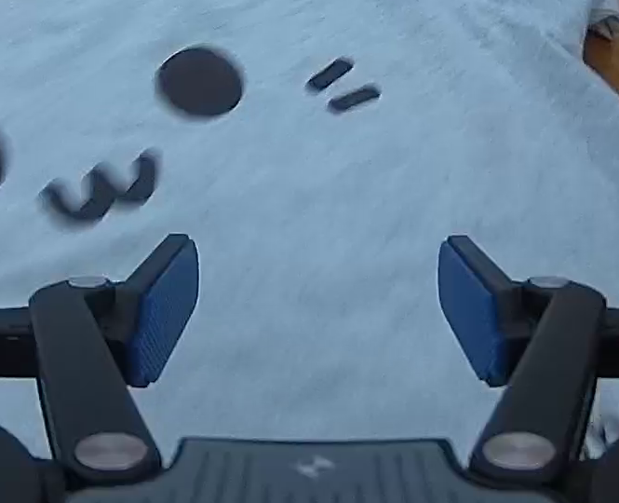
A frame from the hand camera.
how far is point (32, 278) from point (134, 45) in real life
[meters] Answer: 0.135 m
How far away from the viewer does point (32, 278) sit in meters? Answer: 0.268 m
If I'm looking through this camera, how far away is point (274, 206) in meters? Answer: 0.292 m
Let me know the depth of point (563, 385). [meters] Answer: 0.078 m
